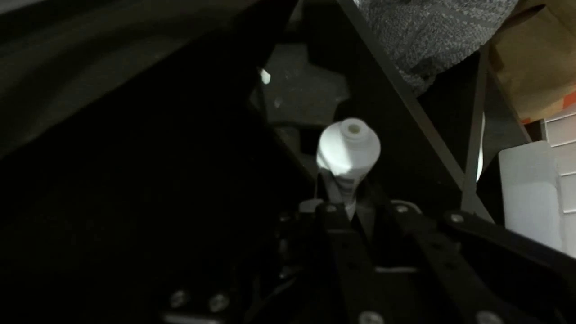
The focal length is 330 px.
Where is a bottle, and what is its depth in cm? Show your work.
Location: (348, 144)
Edges: (317, 153), (366, 174)
Span in pixels = √((366 - 317)² + (174 - 153)²) = 53 px
Real span ≈ 2.5 cm
Distance = focal length · real span / span in pixels = 330 · 2.5 / 53 = 15.6 cm
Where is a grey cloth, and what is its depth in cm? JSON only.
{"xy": [430, 32], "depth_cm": 36.1}
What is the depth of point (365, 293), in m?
0.076
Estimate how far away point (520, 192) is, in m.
0.408
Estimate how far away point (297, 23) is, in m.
0.231
